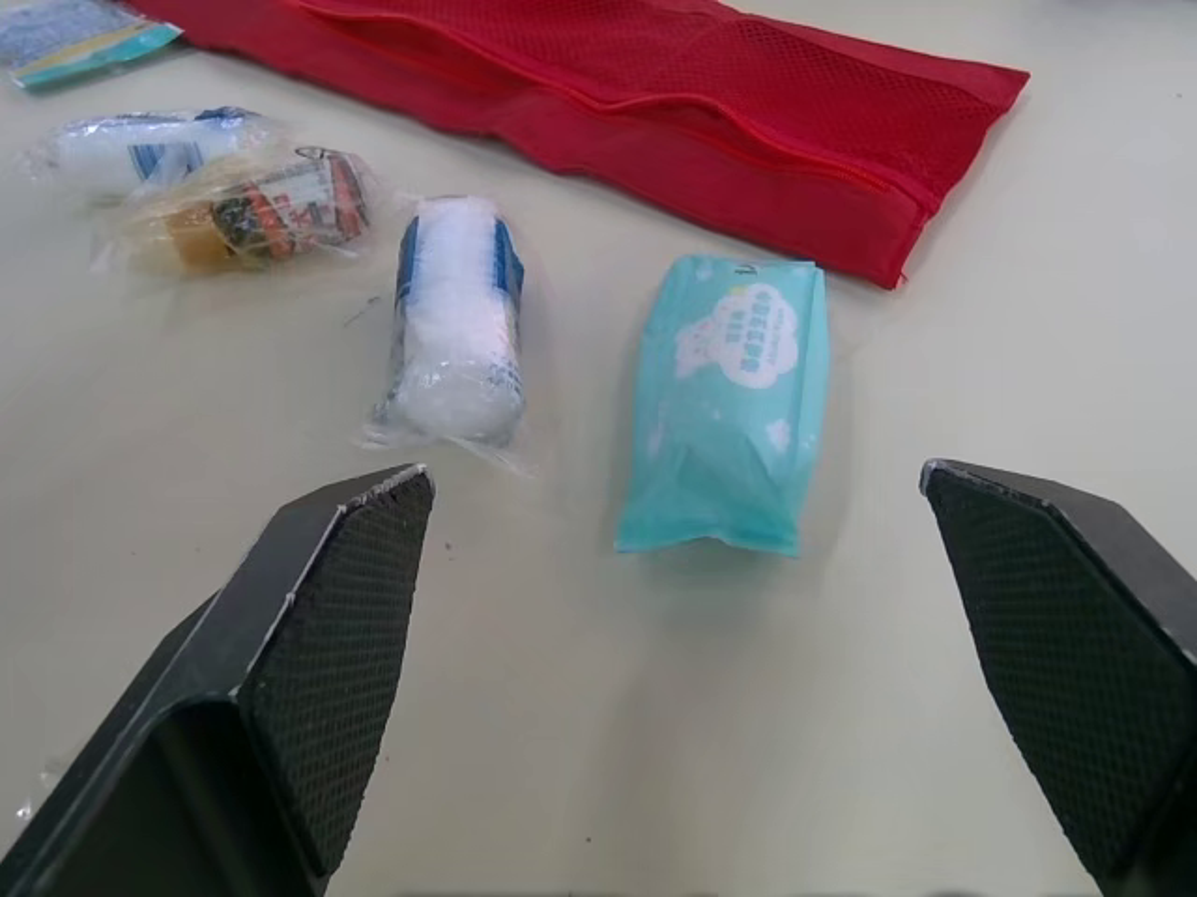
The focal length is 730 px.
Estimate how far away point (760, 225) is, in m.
0.239
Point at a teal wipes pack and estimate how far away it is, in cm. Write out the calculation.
Position in the image: (734, 346)
Endpoints: (636, 396), (822, 420)
Apparent span = √((822 − 636)² + (420 − 396)²) = 188 px
Real span ≈ 4.4 cm
Distance = focal length × real span ÷ apparent span = 730 × 4.4 ÷ 188 = 17.1 cm
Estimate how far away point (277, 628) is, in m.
0.060
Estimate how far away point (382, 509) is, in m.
0.085
